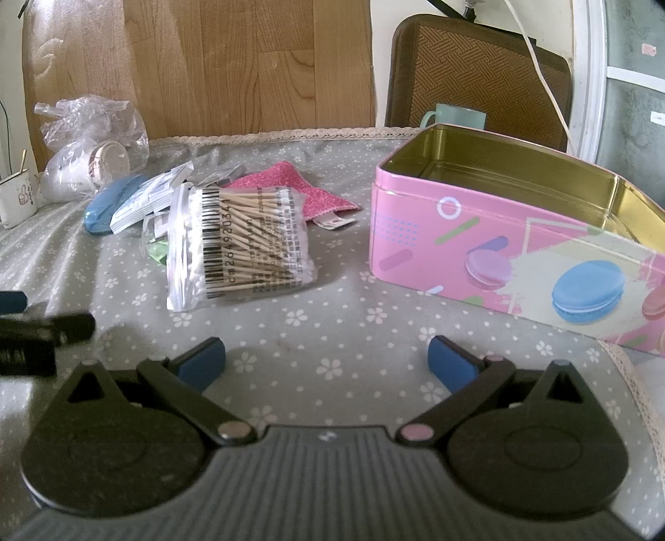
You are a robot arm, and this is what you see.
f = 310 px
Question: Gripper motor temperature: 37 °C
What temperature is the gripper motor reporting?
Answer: The gripper motor is reporting 37 °C.

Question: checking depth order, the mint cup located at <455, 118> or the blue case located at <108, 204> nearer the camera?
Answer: the blue case

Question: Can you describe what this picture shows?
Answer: A gripper faces a table with a grey floral cloth, holding a packet of cotton swabs, a pink tin, cups and other small items, with a chair and a wooden panel behind.

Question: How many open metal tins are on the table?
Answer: There is one open metal tin on the table.

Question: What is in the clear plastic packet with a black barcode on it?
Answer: It holds a bundle of cotton swabs with wooden sticks.

